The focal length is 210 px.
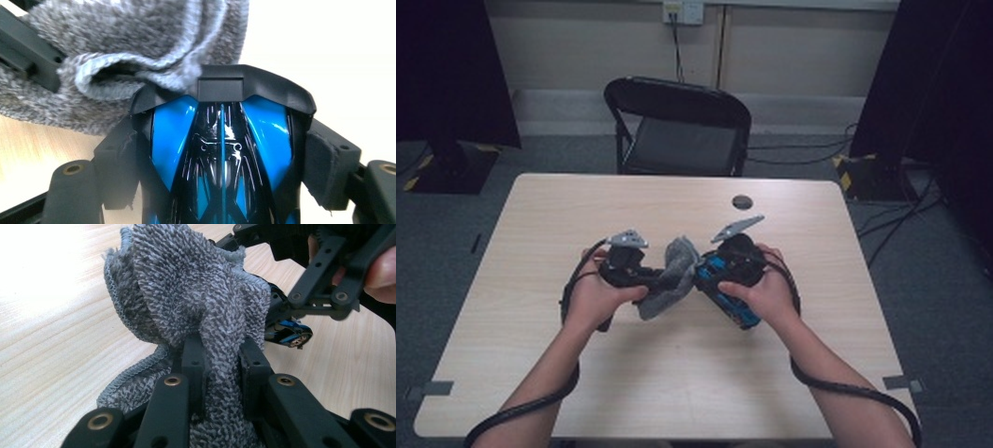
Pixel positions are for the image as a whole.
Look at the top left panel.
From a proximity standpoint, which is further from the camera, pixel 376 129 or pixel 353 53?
pixel 353 53

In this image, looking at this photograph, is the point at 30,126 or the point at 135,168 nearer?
the point at 135,168

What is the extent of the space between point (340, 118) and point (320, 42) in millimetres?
85

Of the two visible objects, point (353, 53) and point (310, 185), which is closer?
point (310, 185)

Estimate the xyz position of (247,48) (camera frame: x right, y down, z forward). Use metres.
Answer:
(0.052, -0.067, 0.216)

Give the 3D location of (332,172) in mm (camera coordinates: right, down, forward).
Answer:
(41, 19, 63)

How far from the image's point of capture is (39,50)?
0.075 m

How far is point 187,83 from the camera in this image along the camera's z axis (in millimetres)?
69

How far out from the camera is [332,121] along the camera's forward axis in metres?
0.178

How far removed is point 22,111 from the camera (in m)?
0.103

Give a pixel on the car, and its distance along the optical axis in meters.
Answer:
(224,155), 0.074 meters

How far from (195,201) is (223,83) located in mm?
43

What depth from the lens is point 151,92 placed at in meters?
0.074

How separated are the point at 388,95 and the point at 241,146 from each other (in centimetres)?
19.1

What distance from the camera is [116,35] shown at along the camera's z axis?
0.263ft

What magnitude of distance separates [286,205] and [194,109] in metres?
0.047

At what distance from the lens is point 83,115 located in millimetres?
106

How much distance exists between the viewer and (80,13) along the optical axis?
0.245 ft

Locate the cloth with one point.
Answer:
(139,42)
